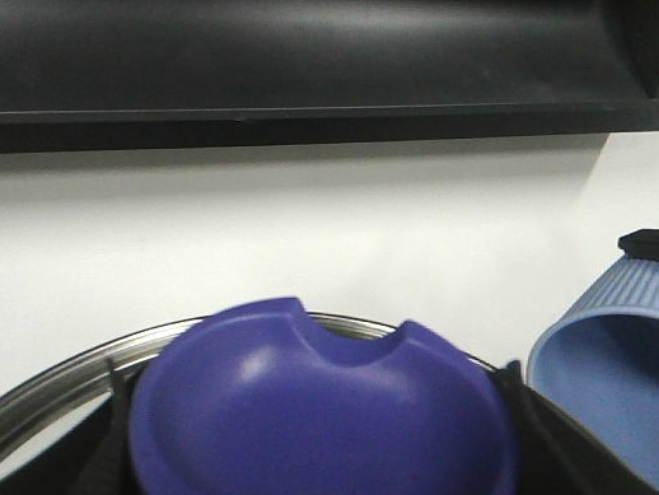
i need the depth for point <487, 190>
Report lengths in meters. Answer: Close to 0.496 m.
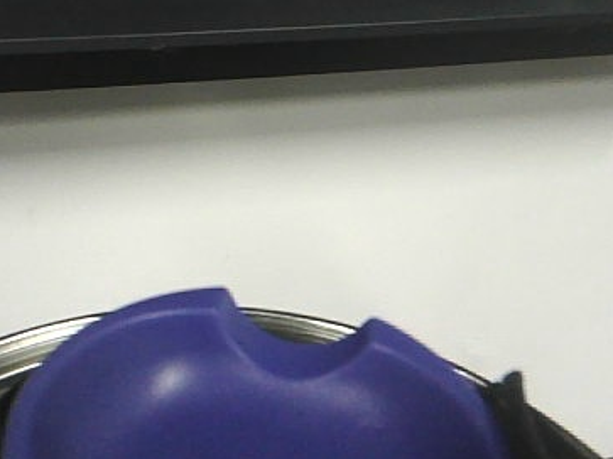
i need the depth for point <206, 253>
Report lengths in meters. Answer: Close to 0.462 m.
